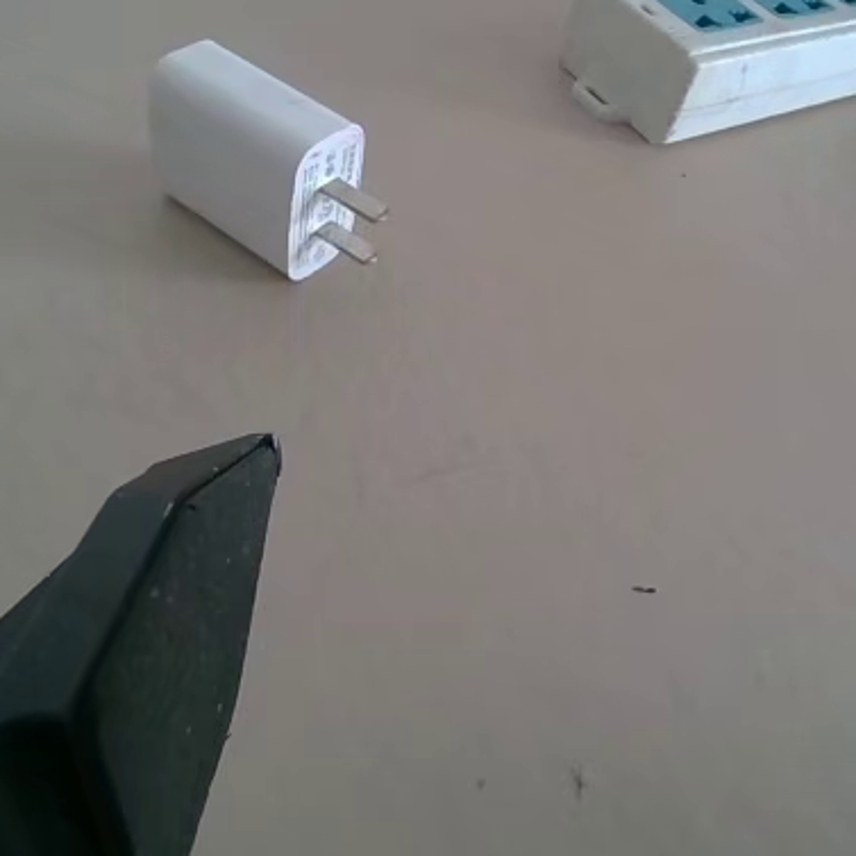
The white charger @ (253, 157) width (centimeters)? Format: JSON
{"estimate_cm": 5.4}
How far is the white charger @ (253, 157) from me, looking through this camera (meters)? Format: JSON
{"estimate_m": 0.204}
